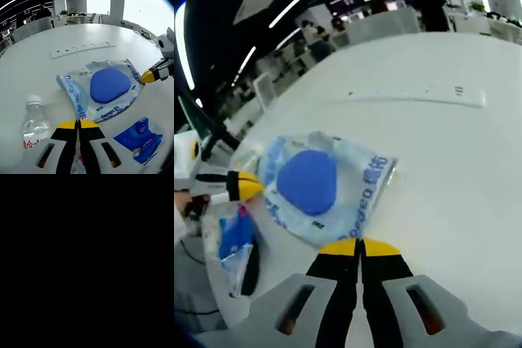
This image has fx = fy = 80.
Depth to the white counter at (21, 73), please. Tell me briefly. Its depth is about 180 mm.
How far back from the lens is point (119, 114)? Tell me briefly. Depth: 135 mm.
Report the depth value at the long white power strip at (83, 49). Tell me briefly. Close to 256 mm.
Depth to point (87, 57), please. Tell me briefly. Approximately 229 mm.
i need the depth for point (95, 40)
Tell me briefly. Maybe 315 mm.
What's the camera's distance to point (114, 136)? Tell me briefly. Its depth is about 111 mm.
